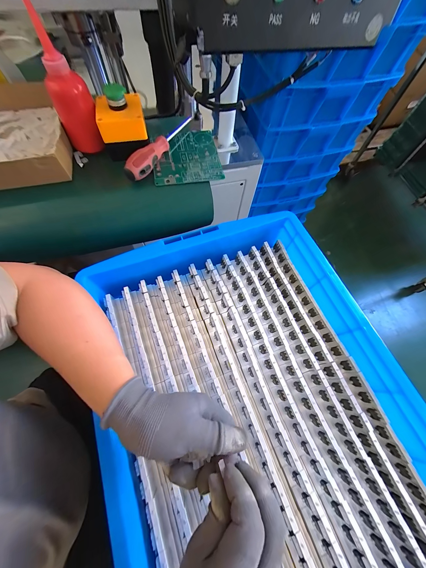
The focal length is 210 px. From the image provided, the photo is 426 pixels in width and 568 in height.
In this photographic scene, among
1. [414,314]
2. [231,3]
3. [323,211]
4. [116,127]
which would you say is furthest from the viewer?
[323,211]

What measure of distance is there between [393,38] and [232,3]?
658 millimetres

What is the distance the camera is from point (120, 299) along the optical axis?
0.404m

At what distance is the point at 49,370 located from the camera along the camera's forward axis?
1.672 feet

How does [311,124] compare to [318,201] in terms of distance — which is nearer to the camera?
[311,124]

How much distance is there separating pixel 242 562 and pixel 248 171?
676 mm

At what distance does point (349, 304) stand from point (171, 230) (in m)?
0.348

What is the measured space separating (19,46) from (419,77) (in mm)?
2613

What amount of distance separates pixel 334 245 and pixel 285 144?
3.600 feet

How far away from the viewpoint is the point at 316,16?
243 mm

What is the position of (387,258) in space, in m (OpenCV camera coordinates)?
(1.282, -0.185, 1.538)

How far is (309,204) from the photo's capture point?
110.2 centimetres

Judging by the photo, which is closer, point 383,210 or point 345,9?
point 345,9

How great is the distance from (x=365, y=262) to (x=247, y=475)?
1.834 metres

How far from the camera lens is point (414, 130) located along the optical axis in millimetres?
1285

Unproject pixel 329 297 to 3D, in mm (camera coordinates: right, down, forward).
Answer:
(215, 26, 383)

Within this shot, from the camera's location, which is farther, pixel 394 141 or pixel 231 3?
pixel 394 141

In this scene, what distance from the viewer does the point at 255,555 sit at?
14.8cm

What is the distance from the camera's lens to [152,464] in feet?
1.013

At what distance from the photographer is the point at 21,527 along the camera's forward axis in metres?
0.235

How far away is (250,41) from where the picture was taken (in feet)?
0.784

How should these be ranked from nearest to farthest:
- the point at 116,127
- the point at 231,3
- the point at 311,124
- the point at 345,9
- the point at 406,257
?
the point at 231,3 → the point at 345,9 → the point at 116,127 → the point at 311,124 → the point at 406,257

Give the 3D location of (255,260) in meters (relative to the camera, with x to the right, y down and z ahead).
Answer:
(0.089, -0.049, 0.436)
